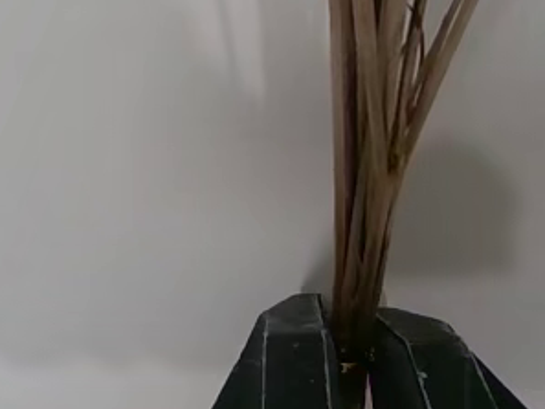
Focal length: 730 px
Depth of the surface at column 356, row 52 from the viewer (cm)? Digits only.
8.3
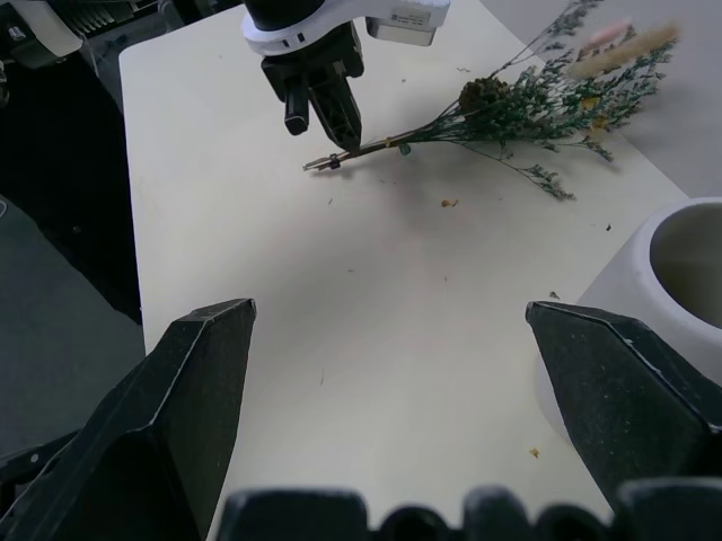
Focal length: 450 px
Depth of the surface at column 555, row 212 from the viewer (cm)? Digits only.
33.9
